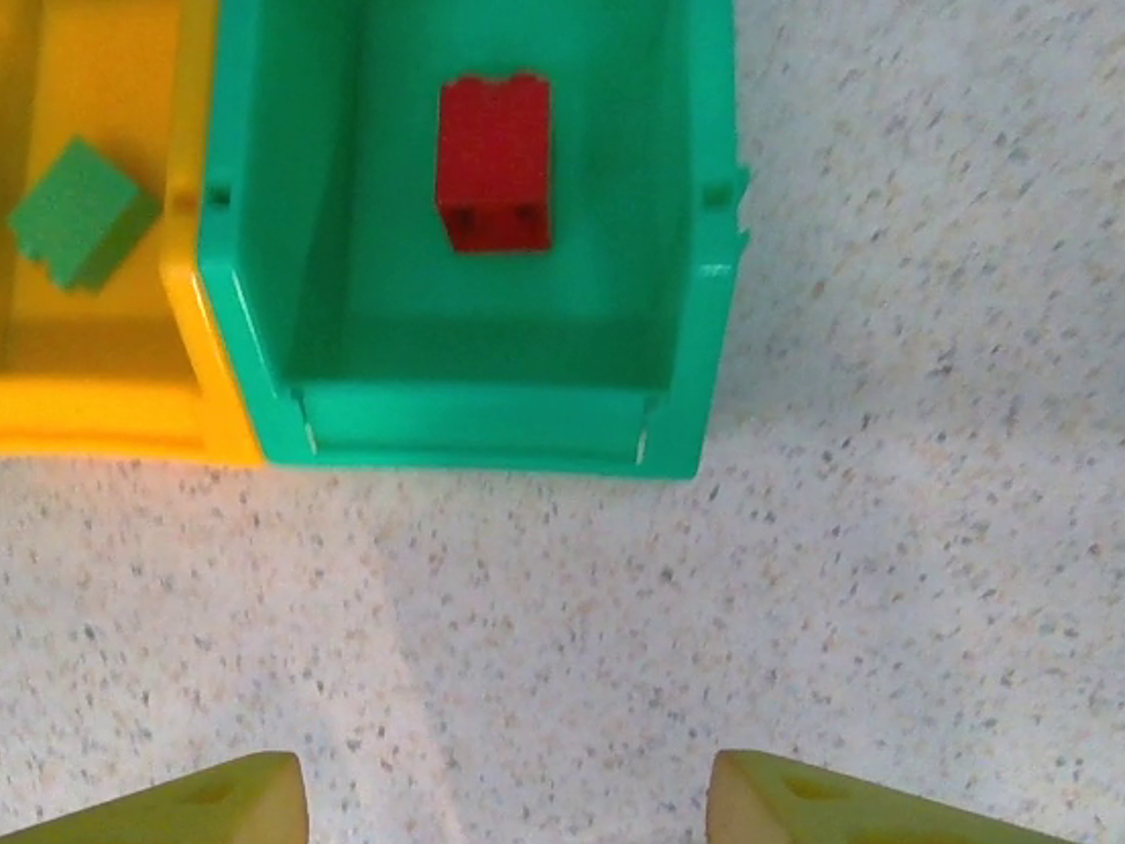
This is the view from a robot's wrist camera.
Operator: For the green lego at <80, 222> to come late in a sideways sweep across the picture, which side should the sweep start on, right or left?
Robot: right
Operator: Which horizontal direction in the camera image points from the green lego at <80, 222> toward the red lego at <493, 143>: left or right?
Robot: right
